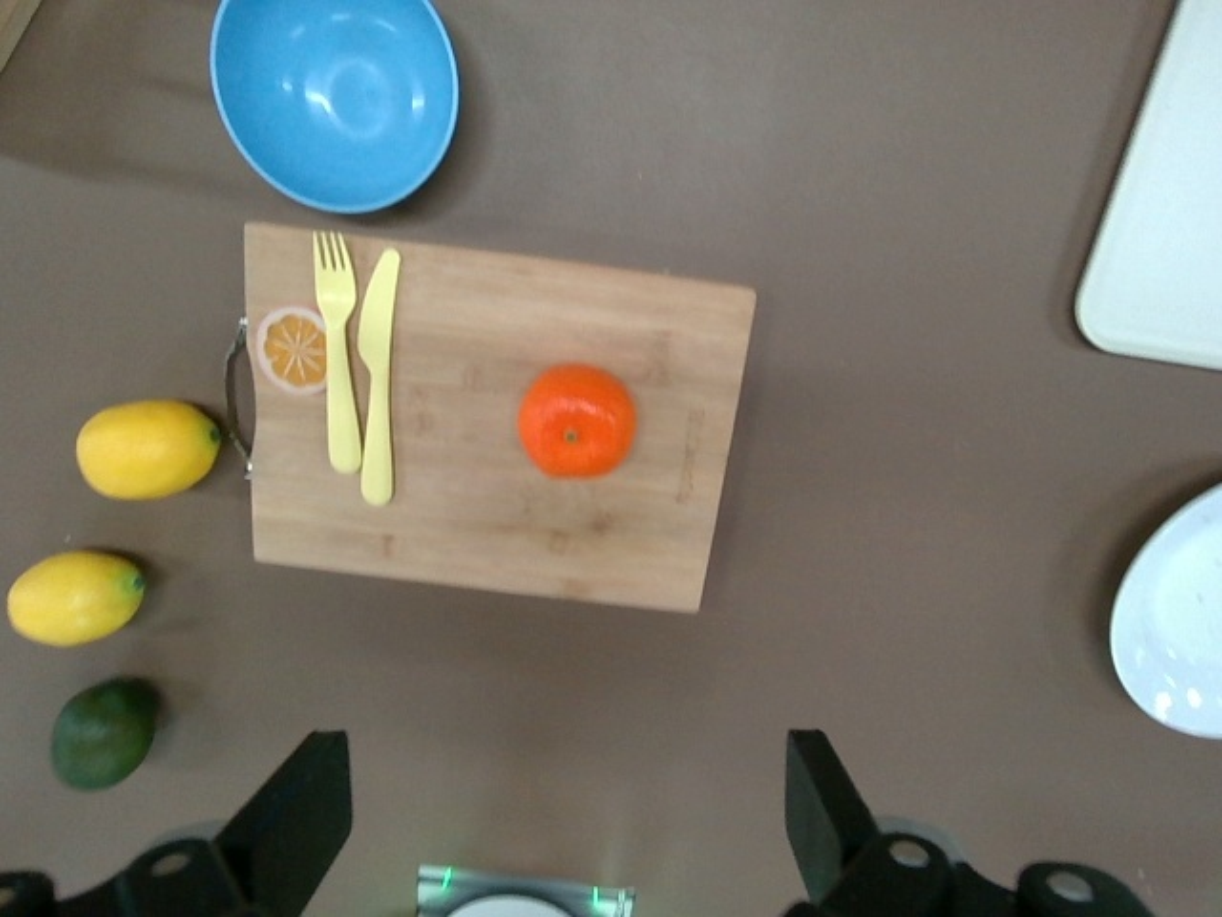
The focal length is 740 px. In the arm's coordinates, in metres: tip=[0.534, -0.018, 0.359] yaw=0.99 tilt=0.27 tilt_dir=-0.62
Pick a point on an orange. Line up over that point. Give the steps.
Orange: pixel (579, 411)
Going straight down, the gripper lands at: (603, 392)
Gap right in the picture ≈ -0.015 m
Gap up in the picture ≈ -0.008 m
Picture right, in the arm's axes = (cos(yaw), sin(yaw)) = (cos(0.99), sin(0.99)) = (0.549, 0.836)
Picture up, in the arm's axes = (-sin(yaw), cos(yaw)) = (-0.836, 0.549)
Move = gap right * picture right + gap up * picture up = -0.015 * (0.549, 0.836) + (-0.008) * (-0.836, 0.549) = (-0.002, -0.017) m
Goal = tip + move = (0.534, -0.018) + (-0.002, -0.017) = (0.532, -0.035) m
Distance to move = sqrt((-0.002)^2 + (-0.017)^2) = 0.017 m
Lined up before the move (within 0.02 m)? 0.017 < 0.02, so yes
